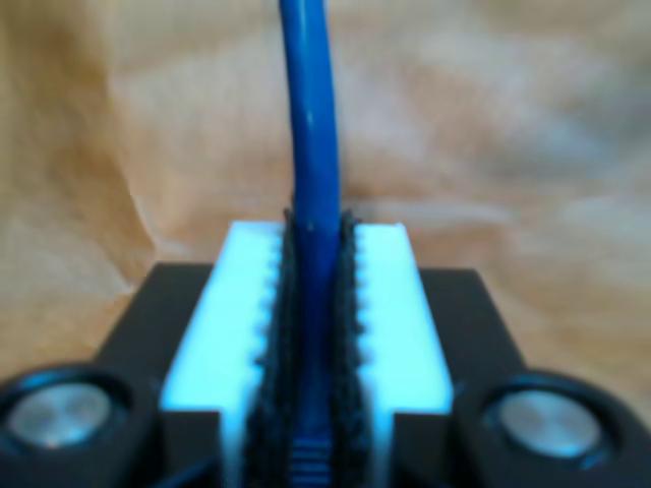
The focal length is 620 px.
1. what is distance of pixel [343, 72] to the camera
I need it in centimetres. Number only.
15.7
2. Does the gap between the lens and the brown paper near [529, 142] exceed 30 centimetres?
No.
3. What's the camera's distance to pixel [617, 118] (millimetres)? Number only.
153
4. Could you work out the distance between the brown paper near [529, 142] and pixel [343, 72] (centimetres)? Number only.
5.0
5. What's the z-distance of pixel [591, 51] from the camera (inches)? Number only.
5.9
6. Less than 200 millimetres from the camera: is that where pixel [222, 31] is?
Yes.
